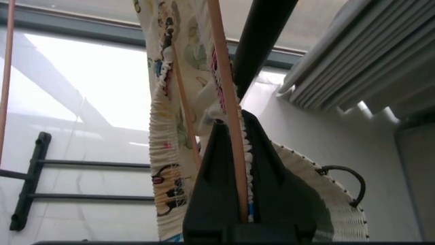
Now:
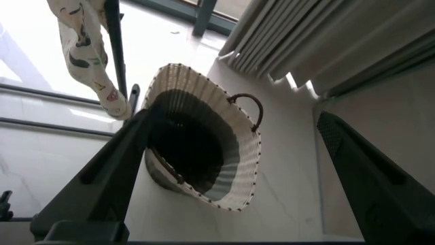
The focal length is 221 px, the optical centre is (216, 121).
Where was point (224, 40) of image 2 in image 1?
[283, 74]
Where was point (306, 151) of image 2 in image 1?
[395, 189]
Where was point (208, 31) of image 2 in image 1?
[263, 68]
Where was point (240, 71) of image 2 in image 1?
[304, 107]
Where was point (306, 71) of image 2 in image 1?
[384, 98]
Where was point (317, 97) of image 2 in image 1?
[397, 120]
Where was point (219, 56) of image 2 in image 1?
[279, 94]
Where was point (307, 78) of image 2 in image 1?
[385, 105]
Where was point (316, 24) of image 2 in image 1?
[406, 55]
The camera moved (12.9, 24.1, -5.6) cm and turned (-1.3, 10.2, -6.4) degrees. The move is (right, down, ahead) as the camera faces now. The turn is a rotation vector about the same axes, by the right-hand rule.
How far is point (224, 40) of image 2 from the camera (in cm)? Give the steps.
In image 1: (283, 74)
Lens distortion: small
Corrected for the turn = (283, 74) rotated by (1.3, -10.2, 6.4) degrees = (247, 76)
Disparity in y = 76 − 40 = 36 px
Pixels from centre = 76 − 121 = -45 px
Depth = (focal length × move down − pixels from centre × move ahead) ÷ disparity = (221 × 24.1 − (-45) × (-5.6)) ÷ 36 = (5326.1 − 252) ÷ 36 = 5074.1 ÷ 36 = 140.9 cm
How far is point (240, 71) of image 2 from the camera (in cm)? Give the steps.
In image 1: (304, 107)
Lens distortion: small
Corrected for the turn = (304, 107) rotated by (1.3, -10.2, 6.4) degrees = (262, 110)
Disparity in y = 110 − 71 = 39 px
Pixels from centre = 110 − 121 = -11 px
Depth = (focal length × move down − pixels from centre × move ahead) ÷ disparity = (221 × 24.1 − (-11) × (-5.6)) ÷ 39 = (5326.1 − 61.6) ÷ 39 = 5264.5 ÷ 39 = 135.0 cm
